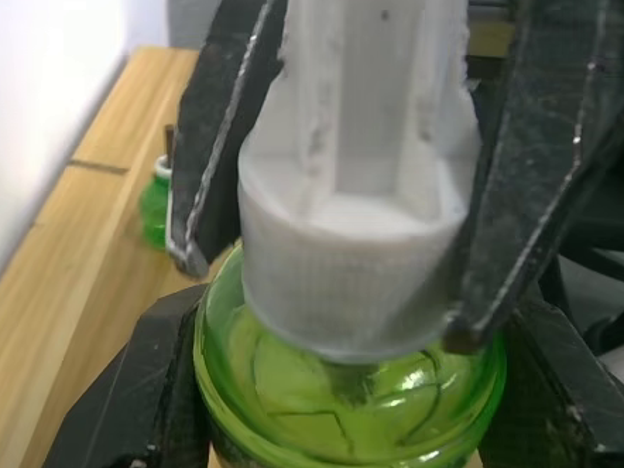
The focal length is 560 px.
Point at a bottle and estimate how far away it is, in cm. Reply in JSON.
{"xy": [349, 402], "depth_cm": 6.3}
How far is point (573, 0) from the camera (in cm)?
6.1
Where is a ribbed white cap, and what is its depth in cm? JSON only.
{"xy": [367, 132], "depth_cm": 5.3}
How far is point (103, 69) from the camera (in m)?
0.464
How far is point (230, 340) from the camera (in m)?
0.068
